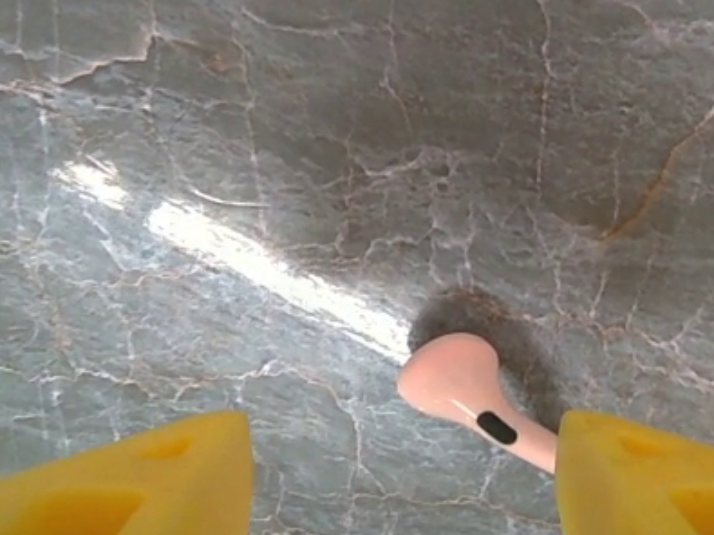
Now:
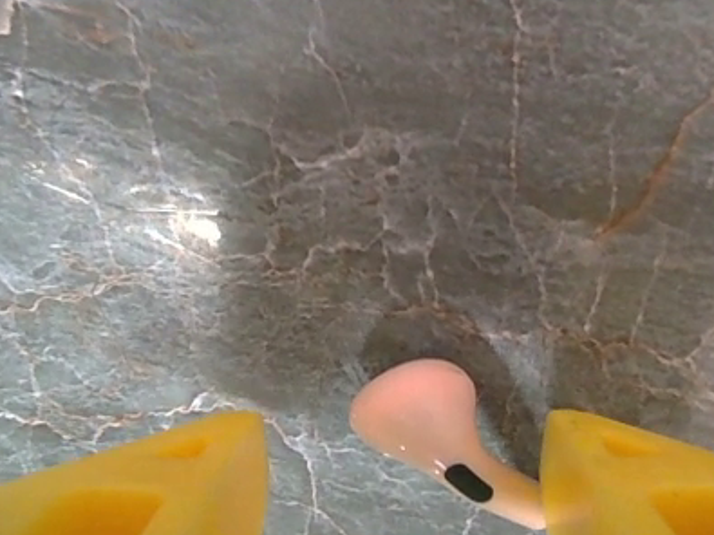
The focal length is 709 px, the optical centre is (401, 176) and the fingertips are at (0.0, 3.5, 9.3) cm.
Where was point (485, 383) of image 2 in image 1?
[508, 358]
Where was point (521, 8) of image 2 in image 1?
[550, 58]
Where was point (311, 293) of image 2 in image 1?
[370, 278]
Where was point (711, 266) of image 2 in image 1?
[692, 266]
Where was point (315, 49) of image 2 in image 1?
[388, 83]
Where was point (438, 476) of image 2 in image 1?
[469, 427]
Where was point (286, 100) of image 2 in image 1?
[362, 121]
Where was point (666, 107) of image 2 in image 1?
[659, 139]
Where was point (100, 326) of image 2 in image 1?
[191, 300]
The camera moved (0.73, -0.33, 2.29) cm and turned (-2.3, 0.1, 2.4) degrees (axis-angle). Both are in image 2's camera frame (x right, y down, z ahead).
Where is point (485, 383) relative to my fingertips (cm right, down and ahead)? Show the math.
Match in image 1: (508, 358)
Lens distortion: small
Without the rotation = (508, 358) rotated by (2.3, -0.1, -2.4) degrees = (513, 323)
Parallax in y = 323 - 383 = -60 px
Pixels from centre = 323 - 176 = 147 px
Depth = (focal length · move down - pixels from centre · move ahead) / parallax = (709 · (-0.33) - 147 · 2.29) / (-60) = (-233.97 - 336.63) / (-60) = -570.6 / (-60) = 9.5 cm
Right of the camera = (x - centre x) · depth / focal length = (485 - 401) · 9.5 / 709 = 1.1 cm
Down from the camera = (y - centre y) · depth / focal length = (383 - 176) · 9.5 / 709 = 2.8 cm
Offset = (right, down, depth) - fingertips = (1.1, 2.8, 9.5) - (0.0, 3.5, 9.3) = (1.1, -0.7, 0.2) cm
Would the fingertips close on that exact spot? yes
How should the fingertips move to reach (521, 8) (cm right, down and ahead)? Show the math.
Match in image 1: (550, 58)
Lens distortion: small
Without the rotation = (550, 58) rotated by (2.3, -0.1, -2.4) degrees = (544, 22)
Parallax in x = 544 - 521 = 23 px
Pixels from centre = 544 - 401 = 143 px
Depth = (focal length · move right - pixels from centre · move ahead) / parallax = (709 · 0.73 - 143 · 2.29) / 23 = (517.57 - 327.47) / 23 = 190.1 / 23 = 8.3 cm
Right of the camera = (x - centre x) · depth / focal length = (521 - 401) · 8.3 / 709 = 1.4 cm
Down from the camera = (y - centre y) · depth / focal length = (8 - 176) · 8.3 / 709 = -2.0 cm
Offset = (right, down, depth) - fingertips = (1.4, -2.0, 8.3) - (0.0, 3.5, 9.3) = (1.4, -5.5, -1.0) cm
Would the fingertips close on that exact spot? no
